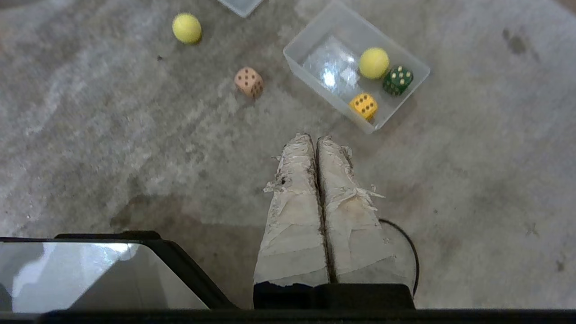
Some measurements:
i need the depth for the beige-pink die @ x=249, y=82
Give it in m. Answer: 0.646 meters
is the camera less than 0.4 meters away from the tennis ball @ x=374, y=63 Answer: no
For the spot at x=534, y=277 and the spot at x=111, y=121, whose distance to the camera is larger? Answer: the spot at x=111, y=121
Next: the dark green die @ x=398, y=79 or the spot at x=40, y=278, which is closer to the camera? Answer: the spot at x=40, y=278
Give the depth of the yellow die @ x=363, y=105 relative to the camera. Give it in m. Answer: 0.615 meters
